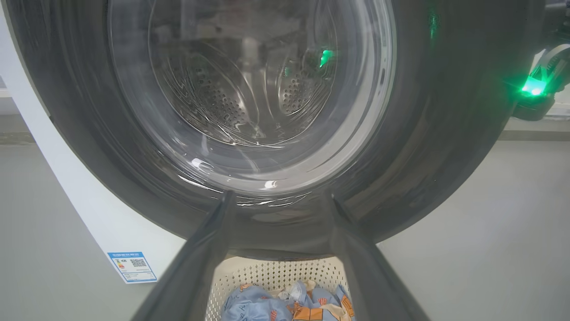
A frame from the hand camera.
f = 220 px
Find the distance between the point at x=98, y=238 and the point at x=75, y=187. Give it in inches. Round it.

5

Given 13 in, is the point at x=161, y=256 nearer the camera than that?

No

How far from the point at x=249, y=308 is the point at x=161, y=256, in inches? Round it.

8

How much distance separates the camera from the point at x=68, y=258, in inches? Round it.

21

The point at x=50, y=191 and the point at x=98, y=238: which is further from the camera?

point at x=50, y=191

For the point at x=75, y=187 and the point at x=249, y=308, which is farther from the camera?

point at x=249, y=308

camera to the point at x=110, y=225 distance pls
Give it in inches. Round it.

15

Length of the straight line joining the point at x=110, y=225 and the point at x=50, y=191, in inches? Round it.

26

